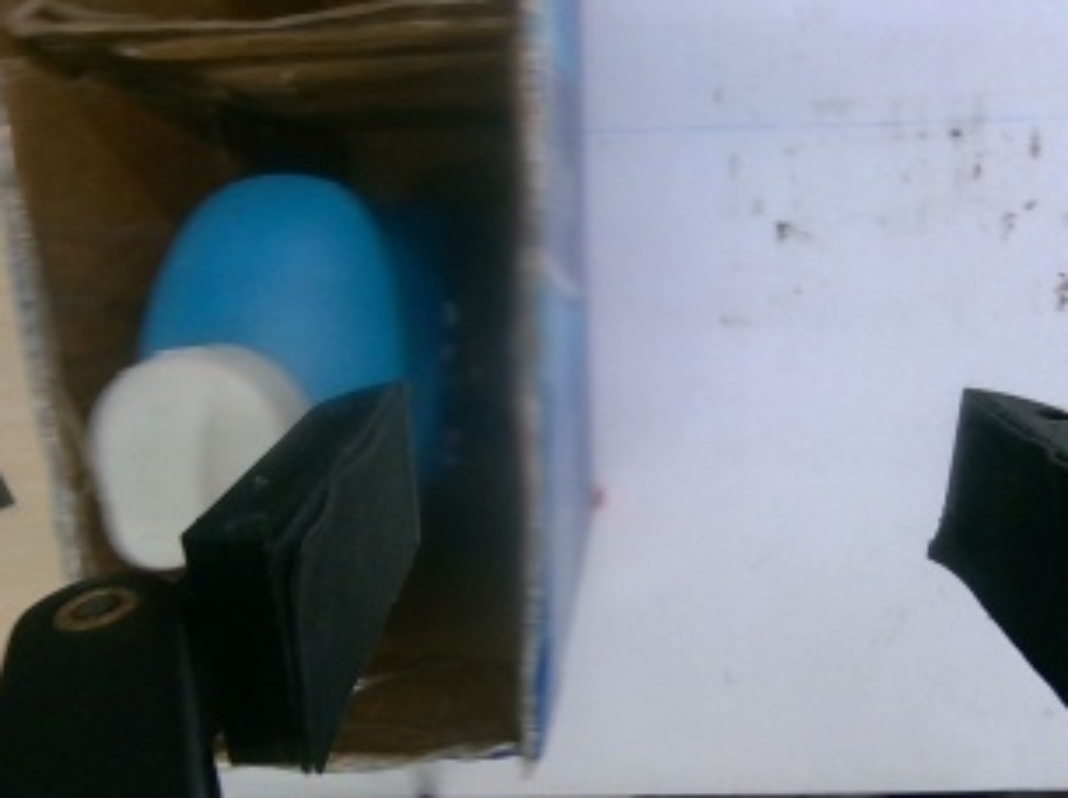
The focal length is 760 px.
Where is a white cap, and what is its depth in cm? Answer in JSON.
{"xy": [180, 435], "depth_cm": 11.7}
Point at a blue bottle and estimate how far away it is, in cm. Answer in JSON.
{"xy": [281, 281], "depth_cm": 14.6}
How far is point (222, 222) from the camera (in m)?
0.151
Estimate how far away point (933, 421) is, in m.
0.317
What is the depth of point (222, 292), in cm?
14.3
